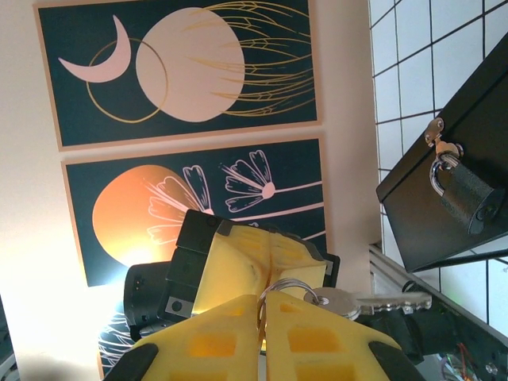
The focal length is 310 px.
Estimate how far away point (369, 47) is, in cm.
68.2
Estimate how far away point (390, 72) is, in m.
0.600
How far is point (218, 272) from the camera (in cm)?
12.5
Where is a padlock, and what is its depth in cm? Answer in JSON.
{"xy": [473, 202], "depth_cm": 17.1}
